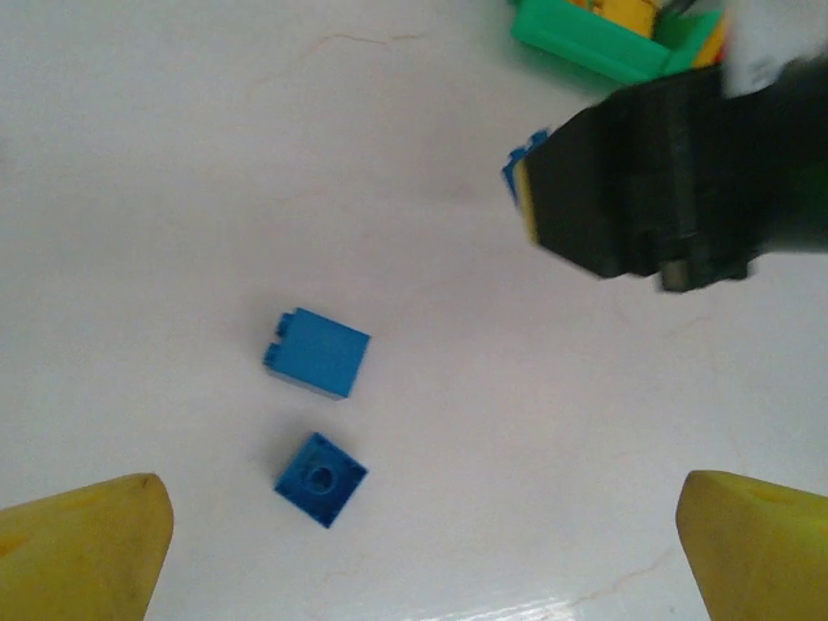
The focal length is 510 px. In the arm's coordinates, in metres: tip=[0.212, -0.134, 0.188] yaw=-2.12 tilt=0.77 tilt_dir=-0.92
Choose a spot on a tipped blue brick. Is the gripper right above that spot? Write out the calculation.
Tipped blue brick: at (317, 353)
Where the gripper would land: (313, 465)
Offset right in the image ≈ -0.002 m
Offset up in the image ≈ 0.051 m
Image right, in the arm's axes = (cos(yaw), sin(yaw)) = (cos(-2.12), sin(-2.12)) = (-0.522, -0.853)
Image up, in the arm's axes = (-sin(yaw), cos(yaw)) = (0.853, -0.522)
Move = offset right × image right + offset up × image up = -0.002 × (-0.522, -0.853) + 0.051 × (0.853, -0.522) = (0.045, -0.025) m
Goal = tip + move = (0.212, -0.134) + (0.045, -0.025) = (0.257, -0.159) m
Distance to move = √(0.045² + (-0.025)²) = 0.051 m
Lined up (within 0.02 m)? 0.051 ≥ 0.02, so no
